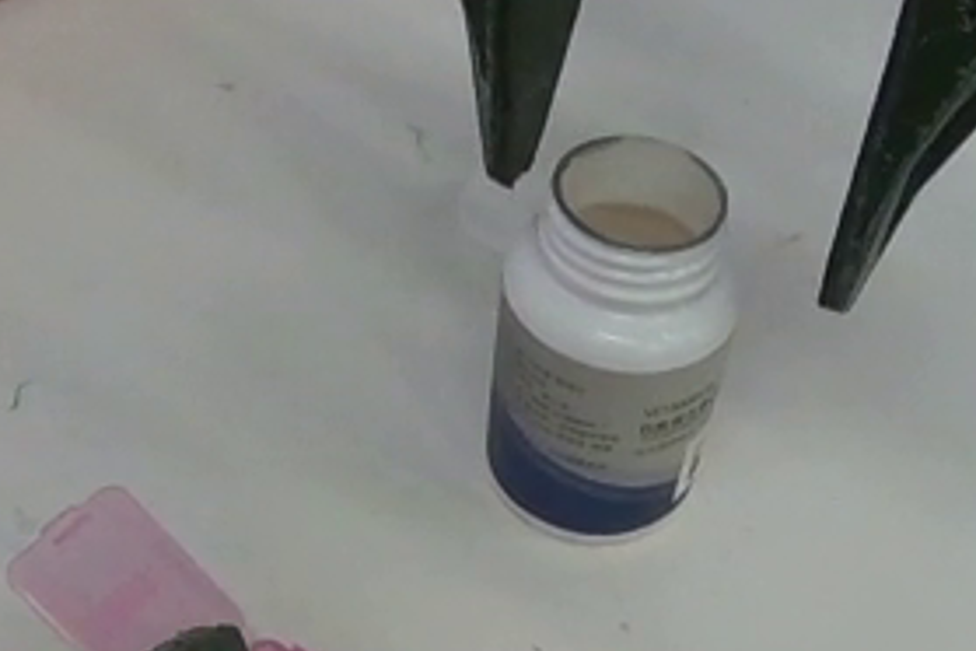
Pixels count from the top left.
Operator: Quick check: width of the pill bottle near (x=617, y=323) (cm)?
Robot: Around 5 cm, I'd say.
